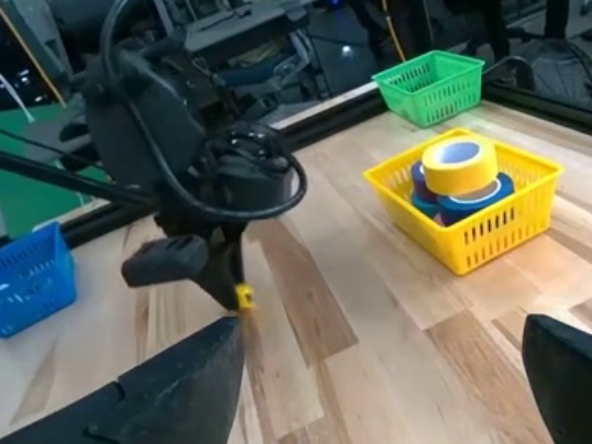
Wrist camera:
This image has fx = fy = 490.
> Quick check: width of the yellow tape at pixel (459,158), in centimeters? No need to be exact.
6cm.
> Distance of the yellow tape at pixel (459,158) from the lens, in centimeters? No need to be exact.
42cm.
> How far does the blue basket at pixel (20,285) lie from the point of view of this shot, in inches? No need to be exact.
21in.
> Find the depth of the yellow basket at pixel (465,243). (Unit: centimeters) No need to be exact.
37cm.
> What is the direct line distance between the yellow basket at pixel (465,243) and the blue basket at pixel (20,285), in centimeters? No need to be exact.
49cm.
